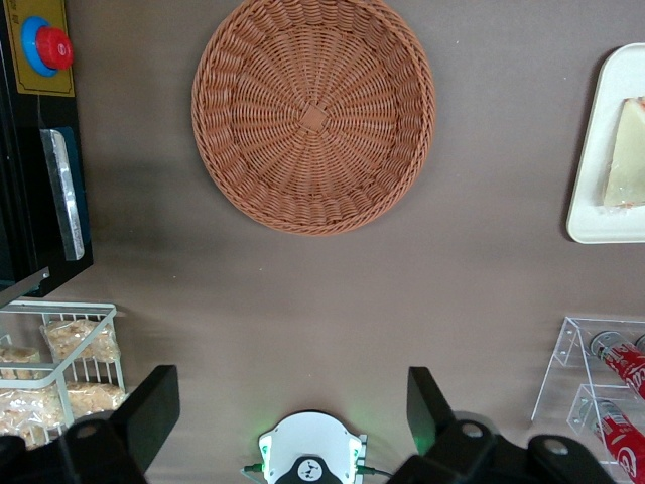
Per the wrist feed, pointing the jaws at the basket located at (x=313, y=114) needs a move up.
The camera sees the basket at a depth of 0.503 metres.
